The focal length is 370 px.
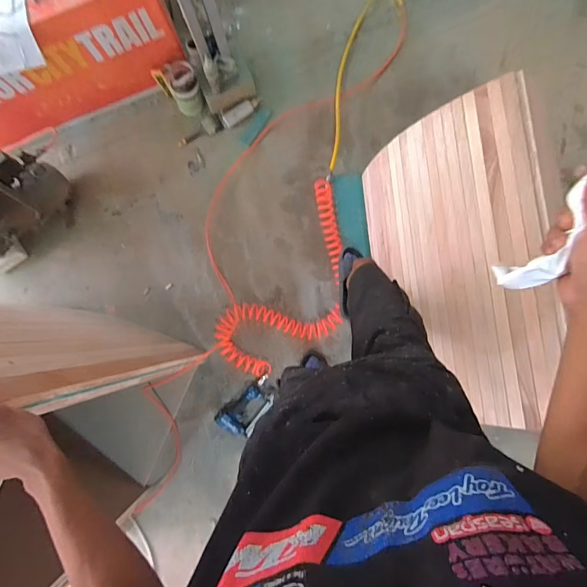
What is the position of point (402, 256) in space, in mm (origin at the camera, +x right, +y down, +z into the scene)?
(340, -116, 1157)

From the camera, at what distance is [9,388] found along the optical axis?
0.486 m

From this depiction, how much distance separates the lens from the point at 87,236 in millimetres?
1514

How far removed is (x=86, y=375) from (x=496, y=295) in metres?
0.914

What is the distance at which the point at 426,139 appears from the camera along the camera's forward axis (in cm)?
104.4

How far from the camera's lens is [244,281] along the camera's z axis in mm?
1476

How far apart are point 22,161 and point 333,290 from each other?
116.8 cm

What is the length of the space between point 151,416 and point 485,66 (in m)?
1.945

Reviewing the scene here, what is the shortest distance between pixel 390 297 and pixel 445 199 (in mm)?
449

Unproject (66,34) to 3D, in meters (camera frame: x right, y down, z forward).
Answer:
(-0.728, -0.830, 1.183)

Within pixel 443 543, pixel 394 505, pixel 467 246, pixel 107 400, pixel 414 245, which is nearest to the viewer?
pixel 443 543

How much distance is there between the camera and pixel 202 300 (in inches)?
57.97

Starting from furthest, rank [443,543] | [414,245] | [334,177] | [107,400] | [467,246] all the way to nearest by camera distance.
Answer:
[334,177]
[107,400]
[414,245]
[467,246]
[443,543]

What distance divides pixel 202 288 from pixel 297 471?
1.183 m

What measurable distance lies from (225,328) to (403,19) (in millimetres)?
1458

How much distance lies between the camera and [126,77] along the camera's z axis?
1.431m

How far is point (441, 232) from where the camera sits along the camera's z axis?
101.7 cm

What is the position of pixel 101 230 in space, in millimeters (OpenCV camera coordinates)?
(-787, -259, 1511)

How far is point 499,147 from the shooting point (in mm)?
900

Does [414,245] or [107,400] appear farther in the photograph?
[107,400]

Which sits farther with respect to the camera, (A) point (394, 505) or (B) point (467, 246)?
(B) point (467, 246)

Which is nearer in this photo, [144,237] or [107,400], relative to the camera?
[107,400]

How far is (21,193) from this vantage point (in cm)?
130.1
